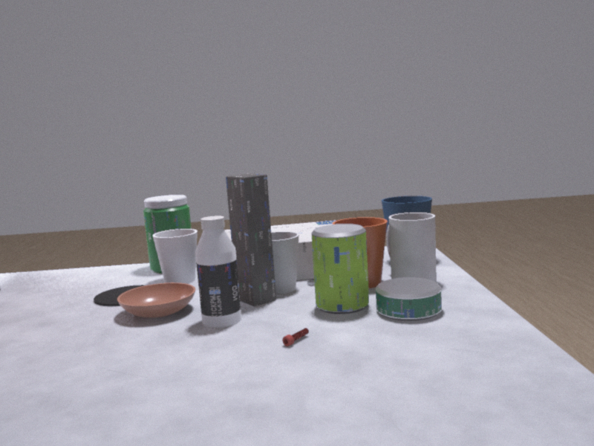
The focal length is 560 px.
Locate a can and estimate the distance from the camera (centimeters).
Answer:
[408,299], 70.1 centimeters

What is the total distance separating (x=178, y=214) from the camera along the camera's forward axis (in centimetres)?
101.4

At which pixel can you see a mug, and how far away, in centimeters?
(412, 245), 82.3 centimeters

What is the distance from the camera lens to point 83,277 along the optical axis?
3.412 feet

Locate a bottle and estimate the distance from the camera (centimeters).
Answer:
[217, 275], 72.0 centimeters

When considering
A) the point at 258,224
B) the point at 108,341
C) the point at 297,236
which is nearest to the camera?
the point at 108,341

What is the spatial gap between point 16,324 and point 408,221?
578 millimetres

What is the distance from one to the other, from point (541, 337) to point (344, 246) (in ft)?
0.835

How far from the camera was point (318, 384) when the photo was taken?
55.5cm

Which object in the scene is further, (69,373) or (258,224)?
(258,224)

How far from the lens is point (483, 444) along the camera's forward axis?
1.432 ft

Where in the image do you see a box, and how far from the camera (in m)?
(252, 237), 0.792 m

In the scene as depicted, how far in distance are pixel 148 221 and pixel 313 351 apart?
499 millimetres

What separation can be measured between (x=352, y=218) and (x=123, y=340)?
0.395 m

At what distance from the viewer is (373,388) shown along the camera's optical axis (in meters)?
0.539

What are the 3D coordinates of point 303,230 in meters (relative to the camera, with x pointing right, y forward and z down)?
(0.011, 1.016, 0.013)

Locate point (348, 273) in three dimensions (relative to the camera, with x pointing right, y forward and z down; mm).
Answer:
(68, 738, 66)

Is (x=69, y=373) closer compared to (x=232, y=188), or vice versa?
(x=69, y=373)

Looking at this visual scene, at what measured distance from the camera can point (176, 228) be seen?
101.4cm

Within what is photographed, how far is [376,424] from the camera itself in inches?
18.70

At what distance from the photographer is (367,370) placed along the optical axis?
57.8 centimetres
